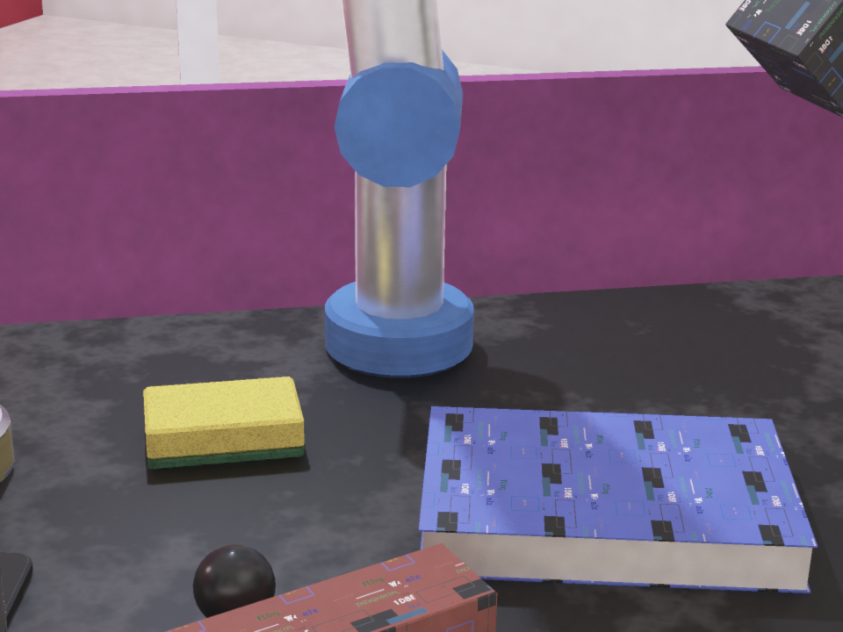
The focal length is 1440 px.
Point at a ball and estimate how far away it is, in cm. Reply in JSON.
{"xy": [232, 579], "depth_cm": 68.2}
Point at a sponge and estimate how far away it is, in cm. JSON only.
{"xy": [222, 422], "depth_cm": 84.1}
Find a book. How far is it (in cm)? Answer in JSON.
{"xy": [615, 499], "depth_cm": 76.3}
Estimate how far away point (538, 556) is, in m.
0.738
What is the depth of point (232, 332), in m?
1.019
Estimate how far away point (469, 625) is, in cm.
67.3
